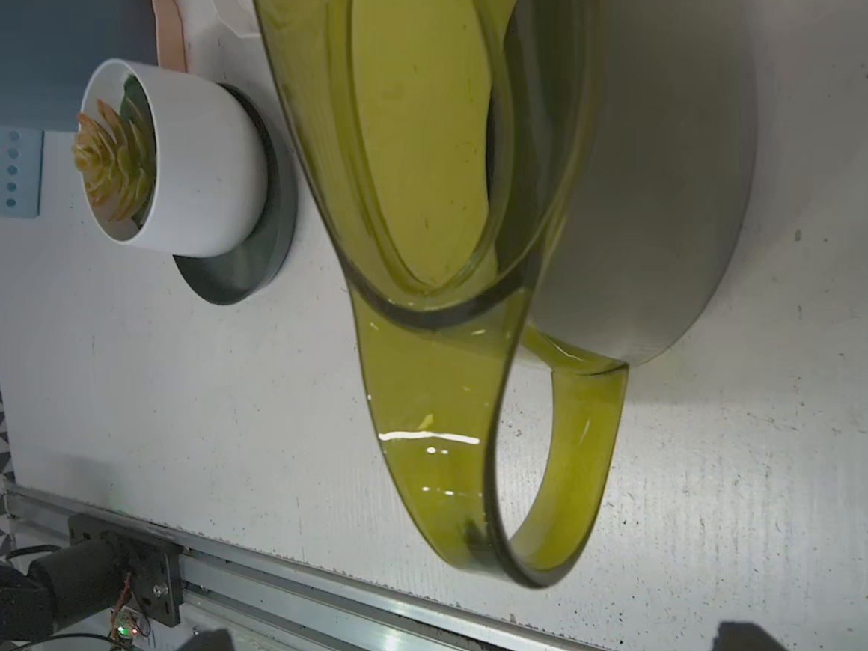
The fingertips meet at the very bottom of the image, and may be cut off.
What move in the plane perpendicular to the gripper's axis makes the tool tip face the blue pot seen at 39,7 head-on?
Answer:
left 8.7 inches, up 4.9 inches
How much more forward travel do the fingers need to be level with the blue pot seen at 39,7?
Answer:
10.4 inches
